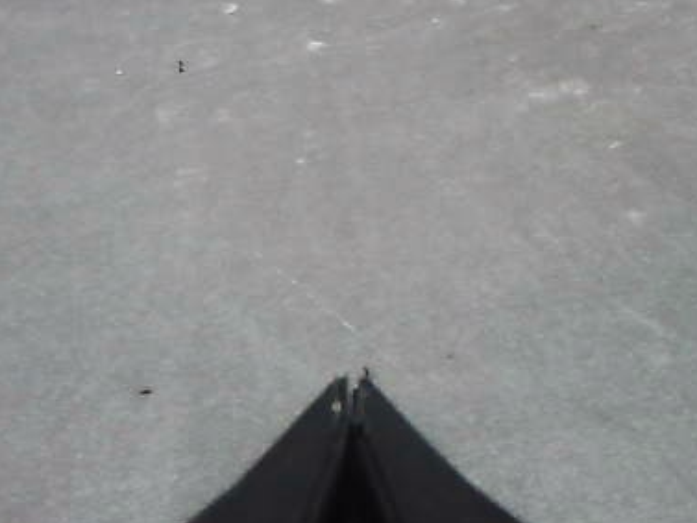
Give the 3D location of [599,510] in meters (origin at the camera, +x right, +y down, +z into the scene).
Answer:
(0.068, 0.067, 0.229)

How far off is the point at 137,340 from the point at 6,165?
0.148 meters

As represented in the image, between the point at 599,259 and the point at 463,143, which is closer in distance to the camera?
the point at 599,259

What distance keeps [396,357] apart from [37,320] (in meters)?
0.130

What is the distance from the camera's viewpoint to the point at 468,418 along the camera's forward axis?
25.6 cm

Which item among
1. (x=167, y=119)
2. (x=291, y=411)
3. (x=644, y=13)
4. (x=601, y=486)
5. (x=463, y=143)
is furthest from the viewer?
(x=644, y=13)

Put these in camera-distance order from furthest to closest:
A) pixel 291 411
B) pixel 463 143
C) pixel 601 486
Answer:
pixel 463 143
pixel 291 411
pixel 601 486

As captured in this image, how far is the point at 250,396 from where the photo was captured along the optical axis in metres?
0.269

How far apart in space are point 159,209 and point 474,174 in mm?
135

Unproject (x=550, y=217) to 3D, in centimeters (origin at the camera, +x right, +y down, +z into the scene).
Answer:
(8.0, -1.8, 33.3)

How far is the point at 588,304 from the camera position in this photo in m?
0.293

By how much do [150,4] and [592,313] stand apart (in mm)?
371

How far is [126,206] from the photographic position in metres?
0.358

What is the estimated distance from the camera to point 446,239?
327 millimetres

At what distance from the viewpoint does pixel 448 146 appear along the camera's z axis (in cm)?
37.9

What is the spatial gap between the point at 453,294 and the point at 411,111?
0.135m

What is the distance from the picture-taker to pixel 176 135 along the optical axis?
15.83 inches

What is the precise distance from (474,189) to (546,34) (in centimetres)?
16.0

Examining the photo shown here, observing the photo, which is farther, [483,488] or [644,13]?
[644,13]

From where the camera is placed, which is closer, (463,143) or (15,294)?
(15,294)

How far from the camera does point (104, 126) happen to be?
0.413 m

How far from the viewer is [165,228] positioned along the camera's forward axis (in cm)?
34.4

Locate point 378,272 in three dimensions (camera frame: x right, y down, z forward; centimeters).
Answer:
(1.1, 0.4, 31.3)
